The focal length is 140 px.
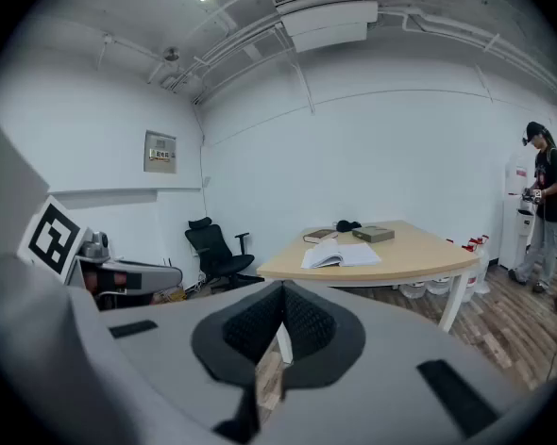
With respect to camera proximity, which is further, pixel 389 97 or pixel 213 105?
pixel 213 105

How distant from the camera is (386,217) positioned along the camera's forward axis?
3.948 ft

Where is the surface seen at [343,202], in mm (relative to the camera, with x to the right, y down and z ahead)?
(656, -202, 1356)

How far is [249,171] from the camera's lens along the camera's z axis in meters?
1.712

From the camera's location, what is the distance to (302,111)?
1337mm

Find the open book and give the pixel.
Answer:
(341, 255)

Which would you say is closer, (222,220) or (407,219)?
(407,219)

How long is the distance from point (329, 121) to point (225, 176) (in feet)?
4.932

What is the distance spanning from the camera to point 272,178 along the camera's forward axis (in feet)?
5.279

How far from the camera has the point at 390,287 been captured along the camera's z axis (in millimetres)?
1277

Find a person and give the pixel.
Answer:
(547,206)

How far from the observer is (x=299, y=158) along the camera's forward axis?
1446mm

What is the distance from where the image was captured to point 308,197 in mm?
1487

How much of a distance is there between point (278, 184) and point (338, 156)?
0.715m

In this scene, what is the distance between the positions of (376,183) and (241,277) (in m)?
2.106

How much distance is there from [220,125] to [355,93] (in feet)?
6.143

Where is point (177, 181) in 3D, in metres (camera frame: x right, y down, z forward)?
(-1.391, -0.547, 1.699)

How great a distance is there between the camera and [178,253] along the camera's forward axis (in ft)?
5.541

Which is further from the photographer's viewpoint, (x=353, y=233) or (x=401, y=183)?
(x=401, y=183)
